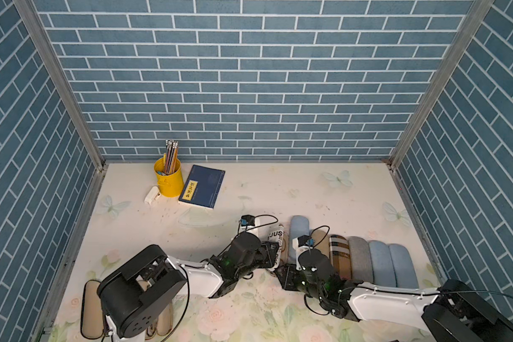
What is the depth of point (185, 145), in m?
1.19
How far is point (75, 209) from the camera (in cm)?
109.5
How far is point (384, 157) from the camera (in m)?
1.25
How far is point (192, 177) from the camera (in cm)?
116.8
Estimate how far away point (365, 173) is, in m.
1.22
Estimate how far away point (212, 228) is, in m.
1.04
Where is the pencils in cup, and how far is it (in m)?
(172, 147), 1.042 m
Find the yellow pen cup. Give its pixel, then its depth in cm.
(169, 185), 106.3 cm
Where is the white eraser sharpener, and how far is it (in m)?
(154, 194), 1.085 m
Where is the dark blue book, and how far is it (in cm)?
(202, 186), 113.5 cm
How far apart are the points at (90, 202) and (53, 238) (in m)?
0.21
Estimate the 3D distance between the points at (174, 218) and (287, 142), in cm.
51.4
